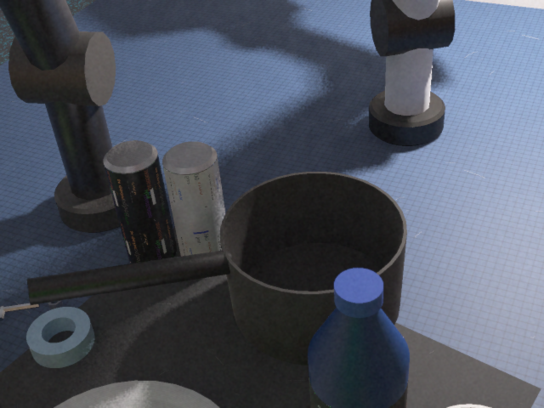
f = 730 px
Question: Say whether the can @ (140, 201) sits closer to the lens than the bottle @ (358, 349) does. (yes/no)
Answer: no

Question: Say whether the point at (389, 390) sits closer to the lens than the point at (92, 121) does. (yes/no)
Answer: yes

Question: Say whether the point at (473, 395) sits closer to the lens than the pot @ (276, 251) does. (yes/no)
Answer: yes

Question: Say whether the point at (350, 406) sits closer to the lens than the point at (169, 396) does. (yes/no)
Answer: yes

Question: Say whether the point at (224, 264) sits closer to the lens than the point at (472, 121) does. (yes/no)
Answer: yes

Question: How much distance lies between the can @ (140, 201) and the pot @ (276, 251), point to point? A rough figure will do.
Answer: 157 mm or so.

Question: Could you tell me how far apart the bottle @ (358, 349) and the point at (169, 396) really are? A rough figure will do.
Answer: My estimate is 236 mm.

